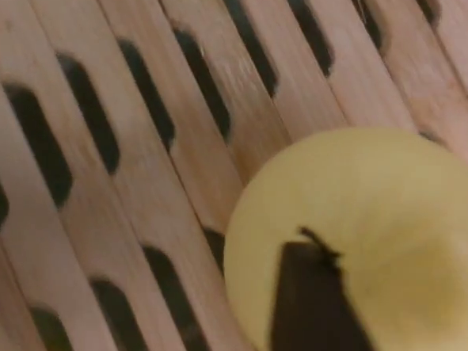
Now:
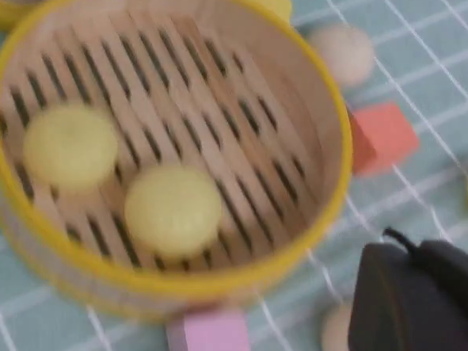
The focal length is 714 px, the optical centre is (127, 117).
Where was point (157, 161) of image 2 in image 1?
[315, 60]
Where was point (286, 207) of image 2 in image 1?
out of view
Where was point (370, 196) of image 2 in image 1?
out of view
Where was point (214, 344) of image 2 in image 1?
out of view
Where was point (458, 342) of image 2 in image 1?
on the gripper
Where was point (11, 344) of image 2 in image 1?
out of view
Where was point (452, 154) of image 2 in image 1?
out of view
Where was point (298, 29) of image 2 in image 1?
out of view
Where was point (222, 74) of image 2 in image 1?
out of view
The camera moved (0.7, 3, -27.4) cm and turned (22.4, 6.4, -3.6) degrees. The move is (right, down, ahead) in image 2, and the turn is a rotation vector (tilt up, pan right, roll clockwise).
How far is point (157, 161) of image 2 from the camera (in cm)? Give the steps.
In image 1: (315, 60)
Lens distortion: small
With the camera's turn undone = (315, 60) rotated by (-22.4, -6.4, 3.6) degrees = (232, 355)
Disparity in y = 355 - 161 = 194 px
Pixels from centre = 355 - 117 = 238 px
Depth = (focal length × move down - pixels from centre × move ahead) / disparity = (714 × 3 - 238 × (-27.4)) / 194 = (2142 - (-6521.2)) / 194 = 8663.2 / 194 = 44.7 cm
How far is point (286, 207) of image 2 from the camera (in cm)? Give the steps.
In image 1: out of view, so can't triangulate
Depth by eye ≈ 44.0 cm
